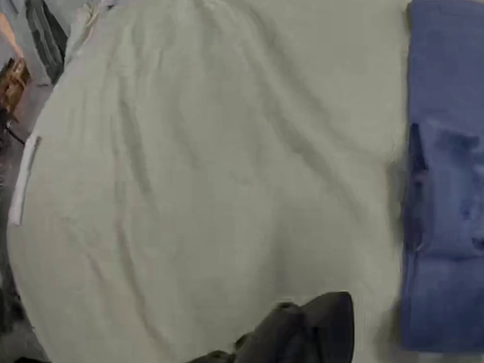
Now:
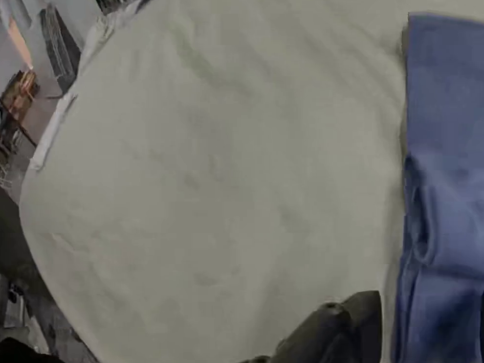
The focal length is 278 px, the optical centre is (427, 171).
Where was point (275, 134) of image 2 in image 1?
[215, 284]
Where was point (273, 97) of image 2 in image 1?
[204, 218]
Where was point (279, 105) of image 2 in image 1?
[212, 235]
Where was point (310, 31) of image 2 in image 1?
[249, 88]
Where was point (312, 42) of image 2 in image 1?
[249, 112]
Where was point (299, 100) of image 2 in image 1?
[235, 230]
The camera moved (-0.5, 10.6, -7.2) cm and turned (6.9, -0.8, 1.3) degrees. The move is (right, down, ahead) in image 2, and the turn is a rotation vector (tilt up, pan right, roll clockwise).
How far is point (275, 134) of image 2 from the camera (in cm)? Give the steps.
In image 1: (215, 284)
Lens distortion: too large to triangulate
Depth by eye ≈ 18.2 cm
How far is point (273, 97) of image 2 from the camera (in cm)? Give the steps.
In image 1: (204, 218)
Lens distortion: too large to triangulate
Depth by eye ≈ 19.9 cm
